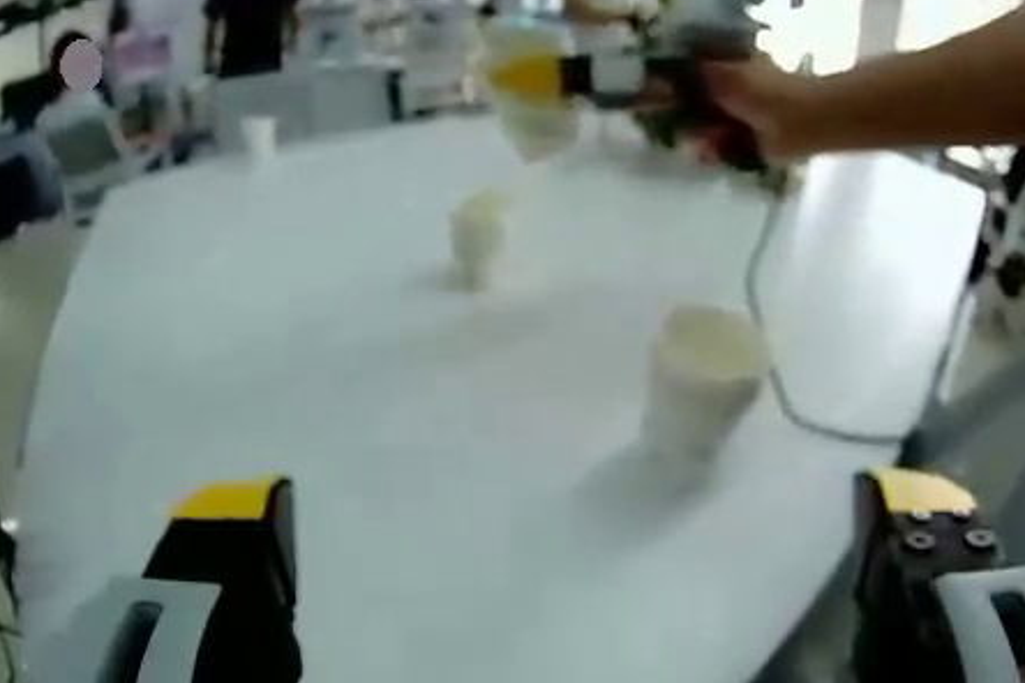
Operator: Looking at this photo, what's the depth of the cup at column 707, row 361?
Robot: about 26.8 centimetres
Operator: How long is the cup at column 707, row 361 physically?
Robot: about 9.8 centimetres
